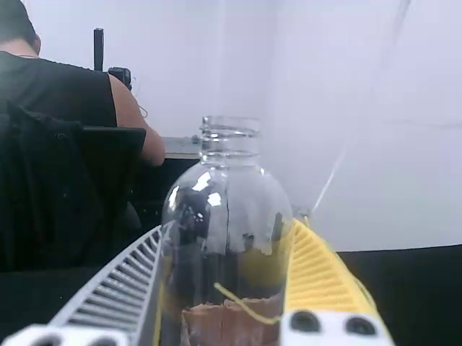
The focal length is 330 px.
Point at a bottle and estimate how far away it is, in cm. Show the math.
Location: (227, 214)
Edges: (162, 231), (291, 231)
Apparent span = 291 - 162 = 129 px
Actual span: about 4.2 cm
Distance from the camera = focal length * actual span / apparent span = 330 * 4.2 / 129 = 10.7 cm
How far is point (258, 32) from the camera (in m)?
1.666
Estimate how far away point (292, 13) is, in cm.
141.4
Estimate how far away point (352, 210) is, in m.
1.055
